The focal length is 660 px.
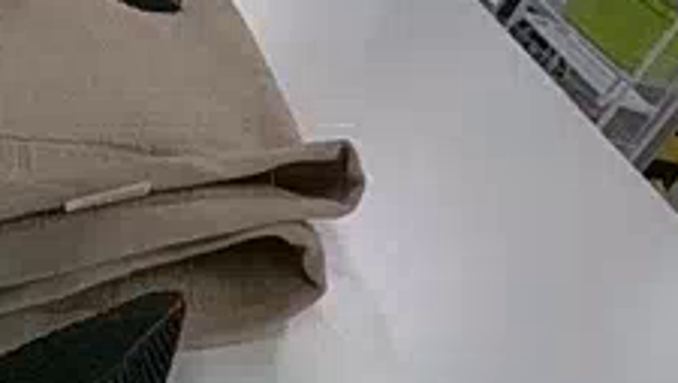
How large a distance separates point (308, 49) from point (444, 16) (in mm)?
267

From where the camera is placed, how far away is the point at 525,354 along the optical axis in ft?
1.06

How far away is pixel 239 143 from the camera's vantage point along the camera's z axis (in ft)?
1.11

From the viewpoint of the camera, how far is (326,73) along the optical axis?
463mm

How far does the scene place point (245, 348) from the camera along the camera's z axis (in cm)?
25.9

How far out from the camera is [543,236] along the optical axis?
0.42 m

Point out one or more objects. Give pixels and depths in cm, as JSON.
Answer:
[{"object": "lime-green bin", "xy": [625, 22], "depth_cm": 160.3}, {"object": "small pale tag", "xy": [106, 197], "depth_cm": 26.5}]

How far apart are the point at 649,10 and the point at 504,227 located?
55.27 inches

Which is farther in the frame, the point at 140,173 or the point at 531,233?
the point at 531,233

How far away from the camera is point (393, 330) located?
298 mm

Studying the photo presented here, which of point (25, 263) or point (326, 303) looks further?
point (326, 303)

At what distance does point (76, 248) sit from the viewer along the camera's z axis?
250mm

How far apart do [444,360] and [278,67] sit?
0.23 meters

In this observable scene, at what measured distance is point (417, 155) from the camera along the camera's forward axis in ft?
1.41

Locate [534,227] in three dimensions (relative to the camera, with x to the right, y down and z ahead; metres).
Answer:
(0.131, 0.024, 0.424)

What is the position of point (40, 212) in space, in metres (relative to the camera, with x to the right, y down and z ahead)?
(-0.107, 0.007, 0.257)

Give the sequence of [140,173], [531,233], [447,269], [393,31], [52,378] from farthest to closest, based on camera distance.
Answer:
[393,31] → [531,233] → [447,269] → [140,173] → [52,378]

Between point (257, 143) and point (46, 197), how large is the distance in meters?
0.11
